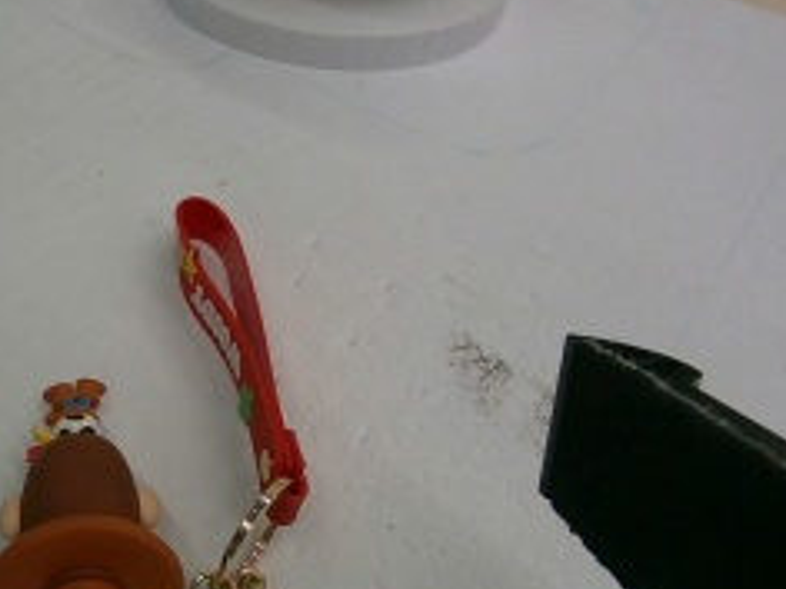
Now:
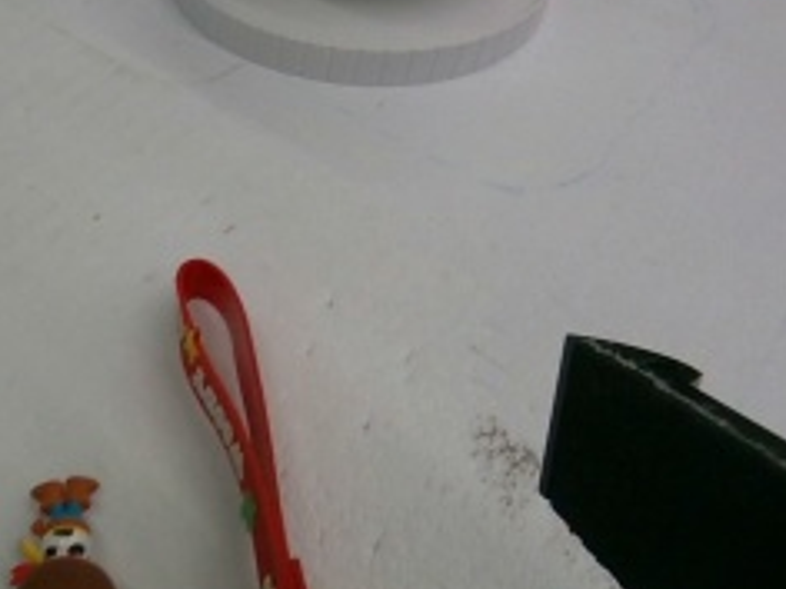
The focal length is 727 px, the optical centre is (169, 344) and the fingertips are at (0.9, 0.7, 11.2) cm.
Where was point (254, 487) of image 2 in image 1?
[252, 379]
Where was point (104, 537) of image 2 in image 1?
[111, 428]
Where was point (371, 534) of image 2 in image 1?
[358, 429]
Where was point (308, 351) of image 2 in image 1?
[297, 281]
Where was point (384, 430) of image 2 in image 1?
[368, 345]
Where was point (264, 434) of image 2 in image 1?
[260, 341]
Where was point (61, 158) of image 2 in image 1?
[67, 125]
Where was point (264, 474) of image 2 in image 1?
[261, 370]
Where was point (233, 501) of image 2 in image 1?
[230, 402]
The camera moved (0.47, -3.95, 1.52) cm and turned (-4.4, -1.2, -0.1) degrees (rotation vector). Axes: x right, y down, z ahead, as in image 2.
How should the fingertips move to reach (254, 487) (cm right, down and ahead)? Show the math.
In image 1: (252, 379)
Lens distortion: small
Without the rotation = (252, 379) rotated by (4.4, 1.2, 0.1) degrees = (267, 323)
Shift in y = 323 - 487 = -164 px
Pixels from centre = 323 - 344 = -21 px
Depth = (focal length * move down - pixels from centre * move ahead) / shift = (727 * (-3.95) - (-21) * 1.52) / (-164) = (-2871.65 - (-31.92)) / (-164) = -2839.73 / (-164) = 17.3 cm
Right of the camera = (x - centre x) * depth / focal length = (254 - 169) * 17.3 / 727 = 2.0 cm
Down from the camera = (y - centre y) * depth / focal length = (487 - 344) * 17.3 / 727 = 3.4 cm
Offset = (right, down, depth) - fingertips = (2.0, 3.4, 17.3) - (0.9, 0.7, 11.2) = (1.1, 2.7, 6.1) cm
Between the fingers? no
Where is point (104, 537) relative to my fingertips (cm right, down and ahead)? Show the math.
In image 1: (111, 428)
Lens distortion: small
Without the rotation = (111, 428) rotated by (4.4, 1.2, 0.1) degrees = (127, 372)
Shift in y = 372 - 537 = -165 px
Pixels from centre = 372 - 344 = 28 px
Depth = (focal length * move down - pixels from centre * move ahead) / shift = (727 * (-3.95) - 28 * 1.52) / (-165) = (-2871.65 - 42.56) / (-165) = -2914.21 / (-165) = 17.7 cm
Right of the camera = (x - centre x) * depth / focal length = (104 - 169) * 17.7 / 727 = -1.6 cm
Down from the camera = (y - centre y) * depth / focal length = (537 - 344) * 17.7 / 727 = 4.7 cm
Offset = (right, down, depth) - fingertips = (-1.6, 4.7, 17.7) - (0.9, 0.7, 11.2) = (-2.5, 4.0, 6.5) cm
Between the fingers? no
